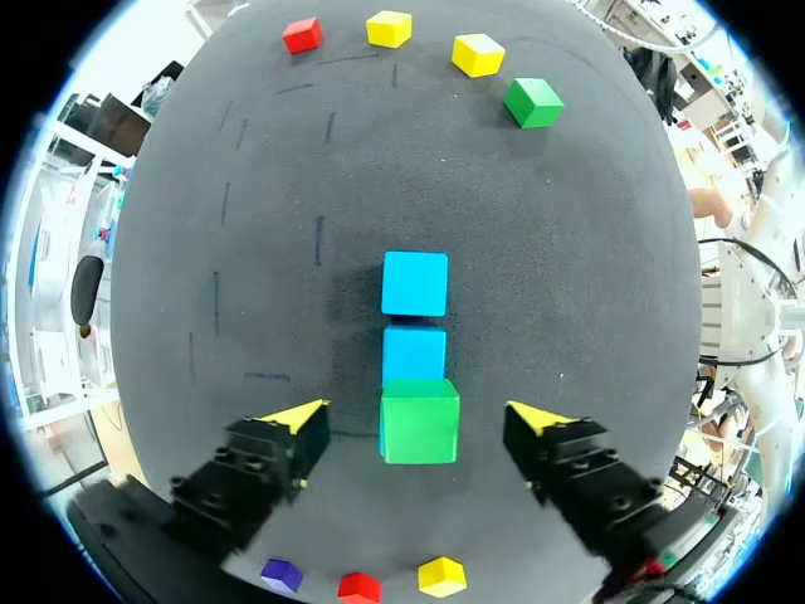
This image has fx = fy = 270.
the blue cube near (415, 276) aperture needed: 30 mm
